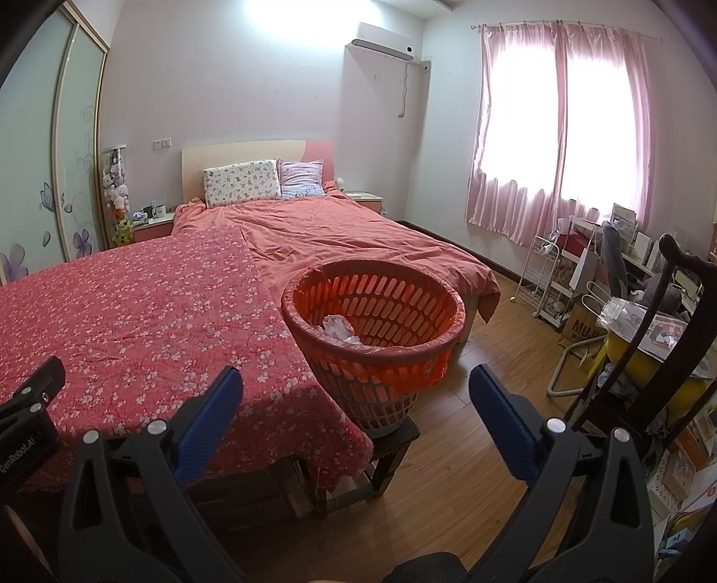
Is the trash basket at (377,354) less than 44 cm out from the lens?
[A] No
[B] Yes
[B] Yes
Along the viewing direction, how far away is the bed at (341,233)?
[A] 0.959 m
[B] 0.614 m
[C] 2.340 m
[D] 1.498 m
[D] 1.498 m
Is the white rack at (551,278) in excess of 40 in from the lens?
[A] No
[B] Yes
[B] Yes
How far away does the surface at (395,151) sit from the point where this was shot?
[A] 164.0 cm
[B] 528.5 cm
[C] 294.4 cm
[C] 294.4 cm
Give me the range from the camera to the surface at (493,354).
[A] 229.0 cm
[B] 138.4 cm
[B] 138.4 cm
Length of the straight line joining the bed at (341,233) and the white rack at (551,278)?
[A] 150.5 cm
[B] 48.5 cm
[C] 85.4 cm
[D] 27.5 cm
[A] 150.5 cm
